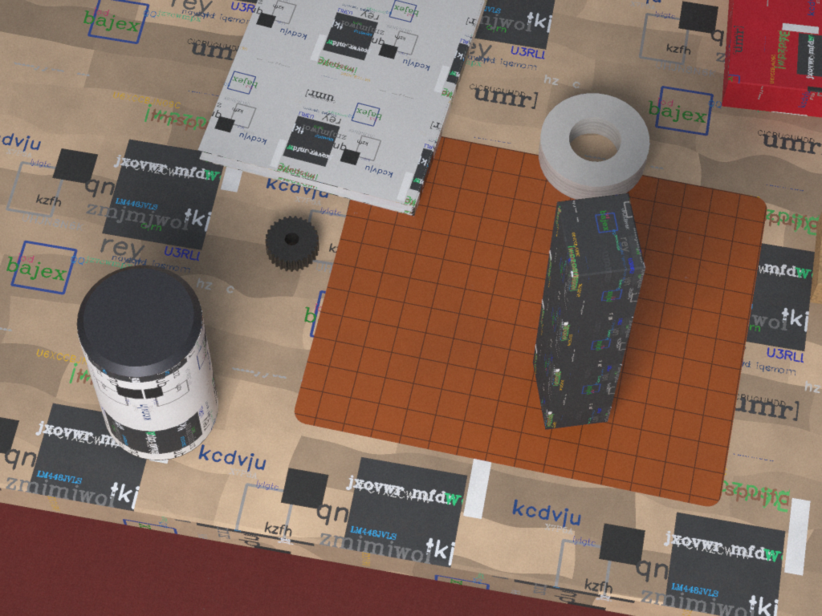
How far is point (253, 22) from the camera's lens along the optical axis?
1.275 meters

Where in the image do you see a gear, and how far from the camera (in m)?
(295,252), 1.201 m

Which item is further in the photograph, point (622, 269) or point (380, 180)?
point (380, 180)

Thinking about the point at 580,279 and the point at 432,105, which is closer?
the point at 580,279

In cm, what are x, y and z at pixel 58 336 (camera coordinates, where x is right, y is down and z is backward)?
(-20.8, 1.7, -118.8)

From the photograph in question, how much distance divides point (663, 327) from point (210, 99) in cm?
31.8

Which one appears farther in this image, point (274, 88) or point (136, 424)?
point (274, 88)

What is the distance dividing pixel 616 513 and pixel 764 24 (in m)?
0.333

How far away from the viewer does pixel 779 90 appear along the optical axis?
1.240m

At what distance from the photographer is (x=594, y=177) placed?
1.218 metres

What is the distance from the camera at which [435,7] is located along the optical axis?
1281 mm

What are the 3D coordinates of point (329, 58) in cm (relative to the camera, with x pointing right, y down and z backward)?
(-5.1, -15.6, -126.3)

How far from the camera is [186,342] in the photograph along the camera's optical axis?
1.053 meters

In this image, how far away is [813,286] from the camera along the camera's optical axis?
1.197m

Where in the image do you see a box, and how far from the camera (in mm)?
(587, 309), 1027 mm

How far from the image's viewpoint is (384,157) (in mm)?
1231

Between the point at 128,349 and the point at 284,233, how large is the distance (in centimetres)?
18.5

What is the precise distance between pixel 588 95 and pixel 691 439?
0.229 meters

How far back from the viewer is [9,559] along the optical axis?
2054 mm
